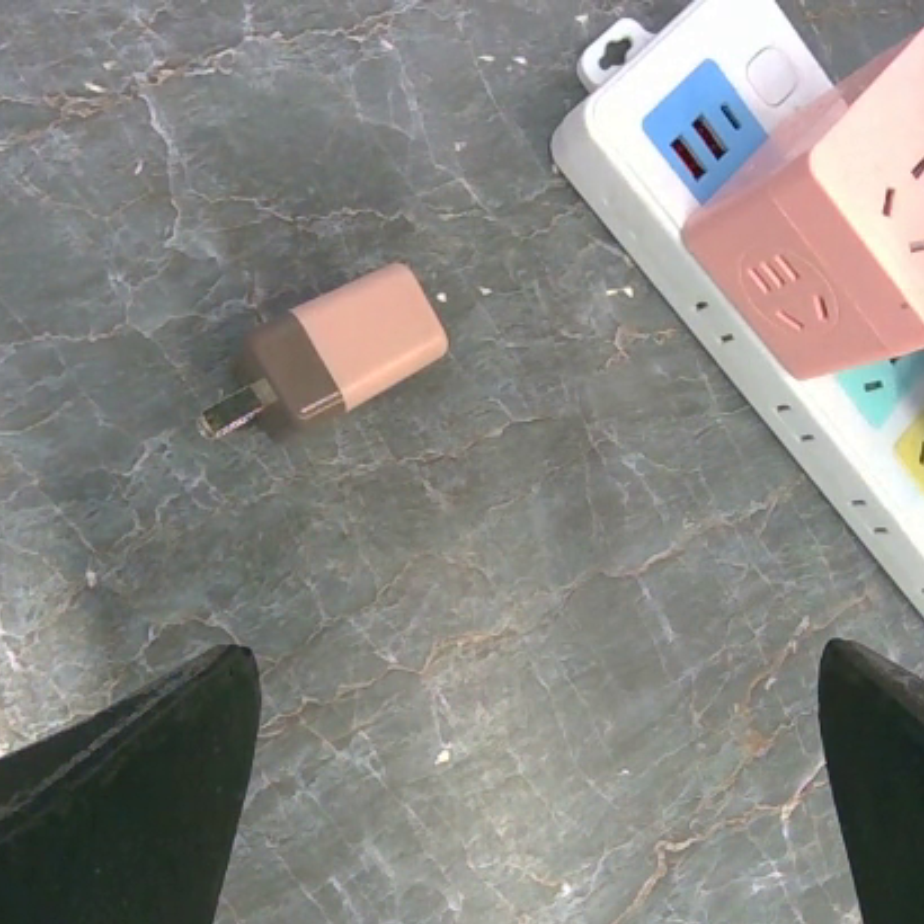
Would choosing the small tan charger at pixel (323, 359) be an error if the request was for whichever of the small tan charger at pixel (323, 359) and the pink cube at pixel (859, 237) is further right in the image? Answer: yes
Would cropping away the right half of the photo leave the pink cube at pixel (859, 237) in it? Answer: no
